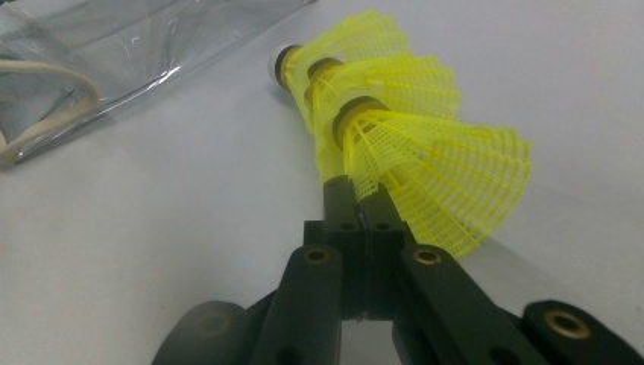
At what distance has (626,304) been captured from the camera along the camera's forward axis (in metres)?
0.113

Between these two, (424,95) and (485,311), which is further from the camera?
(424,95)

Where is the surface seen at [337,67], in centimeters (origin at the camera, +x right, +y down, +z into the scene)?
(0.8, -5.4, 15.3)

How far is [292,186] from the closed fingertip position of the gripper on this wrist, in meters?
0.055

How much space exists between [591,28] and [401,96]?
0.143 metres

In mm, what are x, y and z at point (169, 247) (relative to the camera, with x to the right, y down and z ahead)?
(-70, 30, 152)

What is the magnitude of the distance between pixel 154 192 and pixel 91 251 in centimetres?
3.9

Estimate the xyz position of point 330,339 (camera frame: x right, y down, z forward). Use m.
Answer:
(0.001, 0.024, 0.051)

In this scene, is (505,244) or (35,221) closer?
(505,244)

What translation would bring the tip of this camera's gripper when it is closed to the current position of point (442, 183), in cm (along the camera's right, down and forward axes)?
(4.1, -0.8, 2.3)

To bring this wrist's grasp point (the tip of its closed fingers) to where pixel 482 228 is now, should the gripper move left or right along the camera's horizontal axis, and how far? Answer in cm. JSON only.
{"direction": "right", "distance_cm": 5.0}

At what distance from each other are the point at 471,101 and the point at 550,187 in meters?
0.062

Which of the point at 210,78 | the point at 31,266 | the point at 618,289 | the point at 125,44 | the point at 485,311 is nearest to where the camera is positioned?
the point at 485,311

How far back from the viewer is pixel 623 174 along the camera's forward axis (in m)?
0.141

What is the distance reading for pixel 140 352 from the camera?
0.127 meters

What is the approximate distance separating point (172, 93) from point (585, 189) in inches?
9.30

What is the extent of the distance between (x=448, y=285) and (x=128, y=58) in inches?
11.17

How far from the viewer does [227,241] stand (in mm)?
150

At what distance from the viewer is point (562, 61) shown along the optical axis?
0.186m

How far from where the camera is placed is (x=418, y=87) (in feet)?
0.510

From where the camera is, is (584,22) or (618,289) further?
(584,22)

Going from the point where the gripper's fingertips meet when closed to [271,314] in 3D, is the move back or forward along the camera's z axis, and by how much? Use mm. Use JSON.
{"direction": "back", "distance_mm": 56}

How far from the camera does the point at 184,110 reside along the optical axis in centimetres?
20.9

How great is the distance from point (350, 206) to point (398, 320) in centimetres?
3.1

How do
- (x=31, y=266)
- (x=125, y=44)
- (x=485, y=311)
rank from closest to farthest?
(x=485, y=311)
(x=31, y=266)
(x=125, y=44)

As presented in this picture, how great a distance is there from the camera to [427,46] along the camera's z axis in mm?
211

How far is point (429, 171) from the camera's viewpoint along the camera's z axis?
0.138 metres
